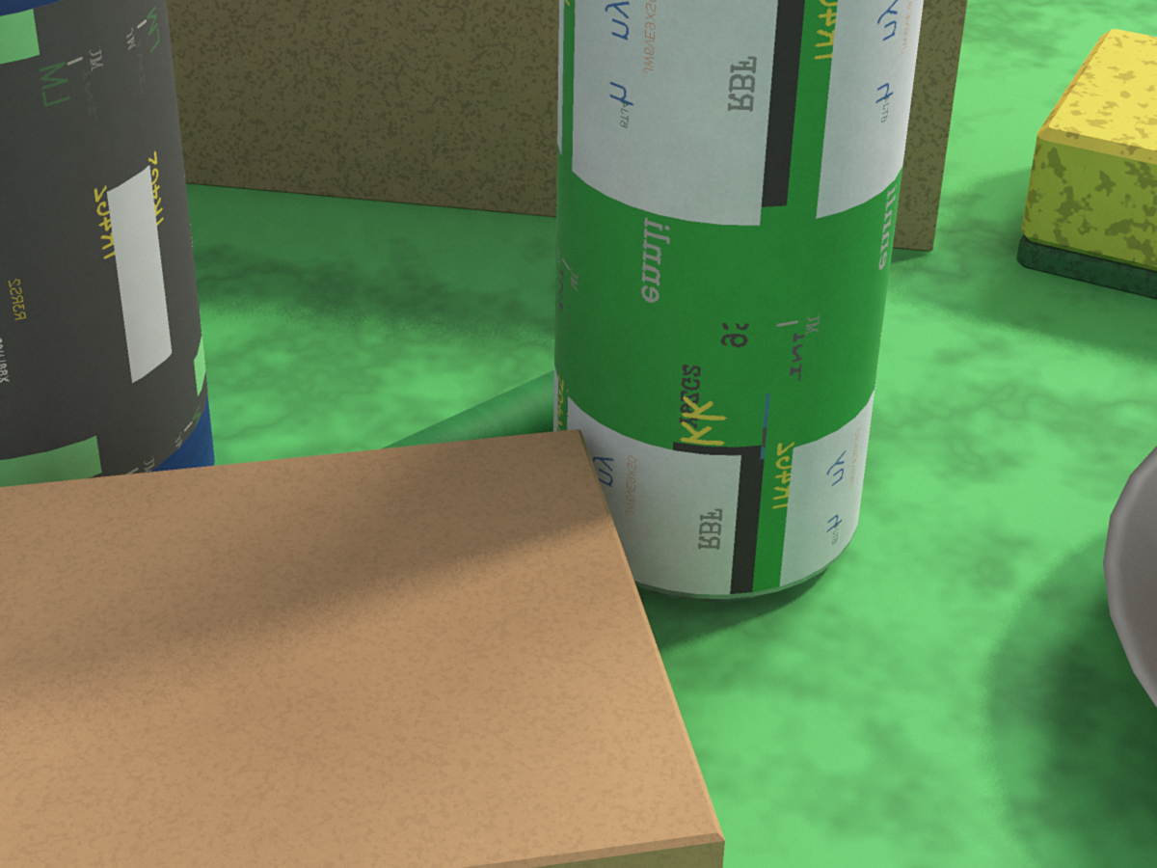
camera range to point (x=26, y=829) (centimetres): 24.5
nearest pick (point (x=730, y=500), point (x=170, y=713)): point (x=170, y=713)
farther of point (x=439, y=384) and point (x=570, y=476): point (x=439, y=384)
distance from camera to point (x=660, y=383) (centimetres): 30.2
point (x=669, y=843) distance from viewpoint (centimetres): 24.5
